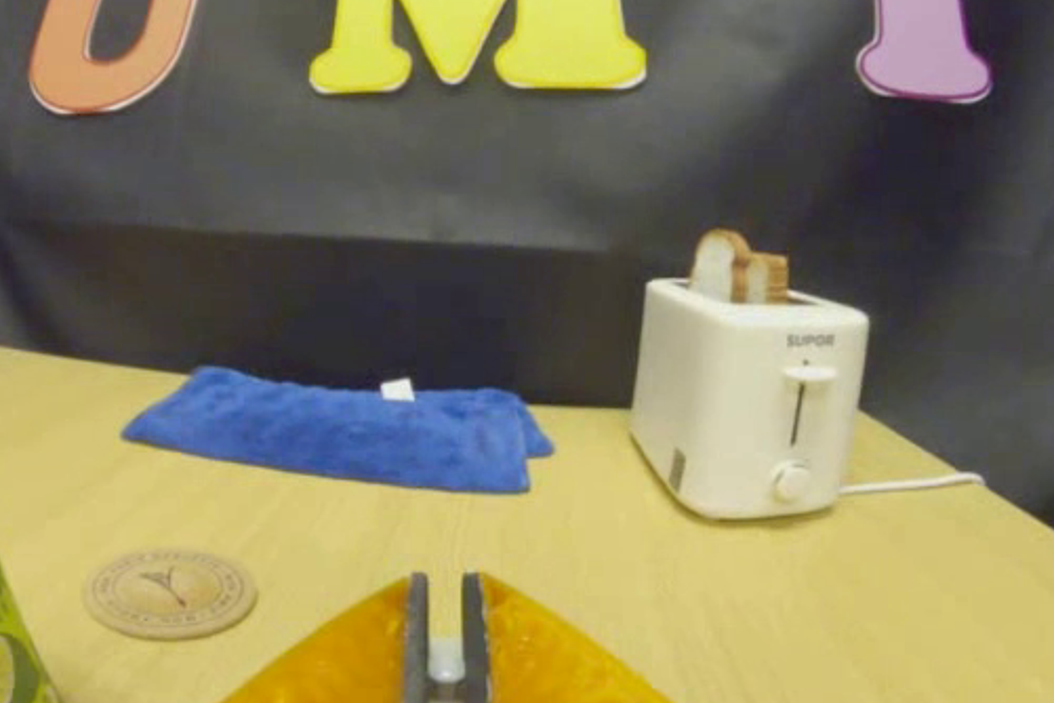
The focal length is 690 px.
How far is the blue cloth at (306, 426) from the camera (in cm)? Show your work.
Actual size: about 36.8 cm
Opposite edges: (141, 413), (552, 446)
Size in the image = sqrt((552 - 141)^2 + (446 - 413)^2) = 412 px
Depth = focal length * actual size / size in the image = 690 * 36.8 / 412 = 61.6 cm
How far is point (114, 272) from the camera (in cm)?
86.2
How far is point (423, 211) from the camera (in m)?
0.73
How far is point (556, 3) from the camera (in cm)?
65.4
